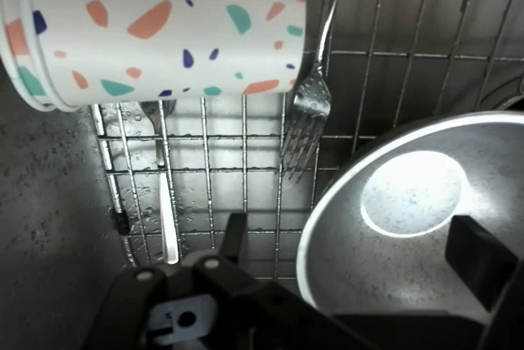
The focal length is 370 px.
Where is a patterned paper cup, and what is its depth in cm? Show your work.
Position in the image: (167, 49)
Opposite edges: (0, 56), (303, 56)
Size in the image = 303 - 0 = 303 px
Physical size ≈ 12.2 cm
Distance = focal length * physical size / size in the image = 370 * 12.2 / 303 = 14.9 cm
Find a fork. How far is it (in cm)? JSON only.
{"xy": [311, 99], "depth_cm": 25.2}
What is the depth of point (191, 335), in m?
0.116
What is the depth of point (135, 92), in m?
0.168
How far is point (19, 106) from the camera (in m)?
0.193
